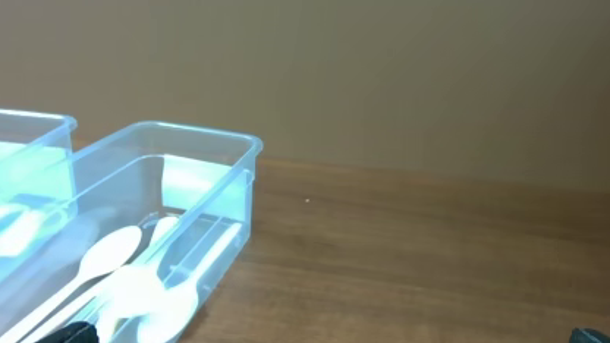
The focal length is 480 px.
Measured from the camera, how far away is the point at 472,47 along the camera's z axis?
1.779 feet

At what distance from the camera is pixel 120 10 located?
0.585 m

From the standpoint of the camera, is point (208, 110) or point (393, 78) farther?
point (208, 110)

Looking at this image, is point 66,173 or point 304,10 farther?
point 304,10

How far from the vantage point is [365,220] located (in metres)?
0.511

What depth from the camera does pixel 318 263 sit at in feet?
1.435

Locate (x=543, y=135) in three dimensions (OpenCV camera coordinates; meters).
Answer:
(0.298, -0.045, 0.576)

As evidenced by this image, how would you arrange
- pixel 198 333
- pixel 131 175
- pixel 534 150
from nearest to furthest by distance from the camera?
pixel 198 333
pixel 131 175
pixel 534 150

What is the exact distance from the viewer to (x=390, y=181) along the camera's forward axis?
60.1 cm

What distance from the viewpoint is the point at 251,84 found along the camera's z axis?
0.603 m

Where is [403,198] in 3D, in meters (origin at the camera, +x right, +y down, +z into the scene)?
(0.119, 0.032, 0.562)

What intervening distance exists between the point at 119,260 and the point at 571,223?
47.6 cm

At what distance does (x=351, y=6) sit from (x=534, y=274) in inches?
13.66

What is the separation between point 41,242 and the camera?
0.445m

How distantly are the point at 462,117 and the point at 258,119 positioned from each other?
0.849 feet

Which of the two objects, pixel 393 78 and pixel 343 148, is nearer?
pixel 393 78

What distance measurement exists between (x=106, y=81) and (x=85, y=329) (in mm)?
598

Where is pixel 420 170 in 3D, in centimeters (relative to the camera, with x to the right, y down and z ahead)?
(15.3, -0.1, 62.2)

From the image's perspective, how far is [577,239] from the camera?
1.631 ft

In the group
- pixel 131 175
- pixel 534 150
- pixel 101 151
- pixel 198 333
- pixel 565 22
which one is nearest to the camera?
pixel 198 333

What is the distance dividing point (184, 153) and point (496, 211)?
354 millimetres

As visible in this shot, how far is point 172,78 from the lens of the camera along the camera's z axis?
615 millimetres
